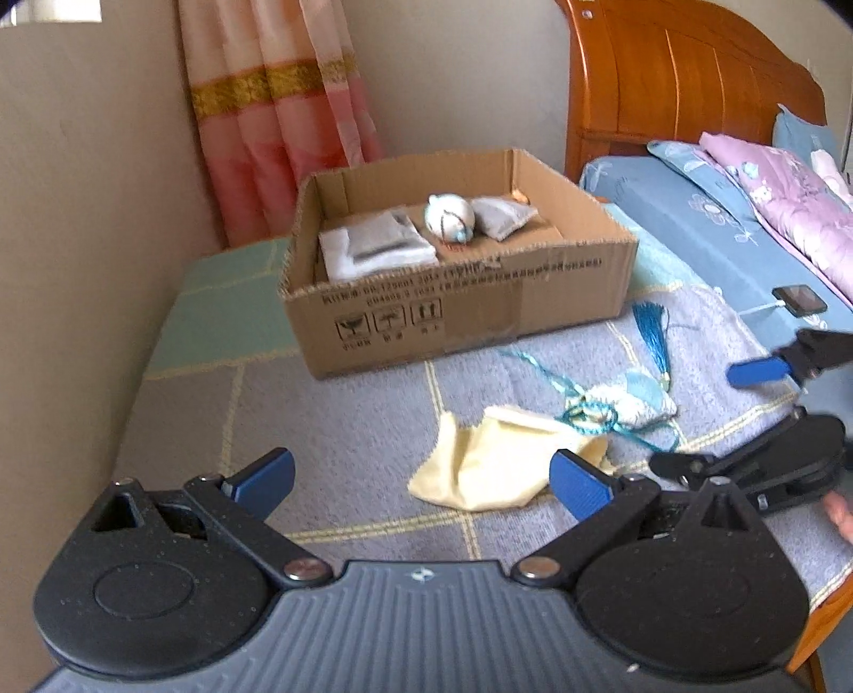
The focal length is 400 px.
Tell me whether the wooden headboard at column 653, row 68 is left or right of the small round white plush toy in the image. -> Right
To reach the wooden headboard at column 653, row 68 in this image, which way should the small round white plush toy go vertically? -> Up
Tell me: right or left, which way does the cardboard box at column 564, row 270 have to move to be centred across the width of the photo? -> Left
Someone wants to drag the pale yellow cloth at column 493, row 465 to the wooden headboard at column 653, row 68. Do they drag it right or left in the picture? -> Right
With the pale yellow cloth at column 493, row 465 as the destination, does the wooden headboard at column 653, row 68 travel closer to the camera or farther from the camera? -> Closer
